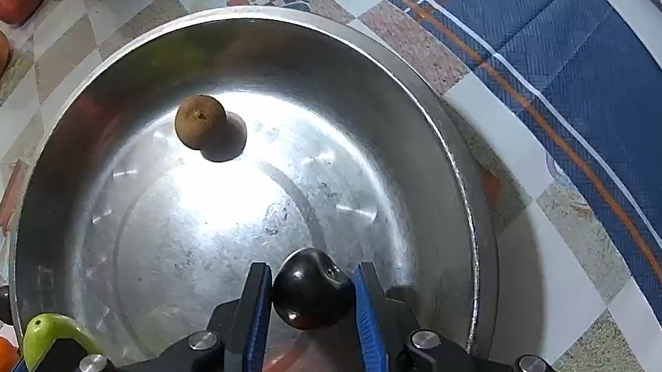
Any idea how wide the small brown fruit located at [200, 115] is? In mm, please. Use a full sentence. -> The estimated width of the small brown fruit located at [200, 115] is 24 millimeters.
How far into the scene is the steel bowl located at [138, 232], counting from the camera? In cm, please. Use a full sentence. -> The steel bowl located at [138, 232] lies at roughly 16.8 centimeters from the camera.
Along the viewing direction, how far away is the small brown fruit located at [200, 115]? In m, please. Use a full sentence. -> Relative to the camera, the small brown fruit located at [200, 115] sits at a depth of 0.151 meters.
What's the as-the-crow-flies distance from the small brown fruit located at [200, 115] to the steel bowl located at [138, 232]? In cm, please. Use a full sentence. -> The real-world distance between the small brown fruit located at [200, 115] and the steel bowl located at [138, 232] is approximately 6.9 centimeters.
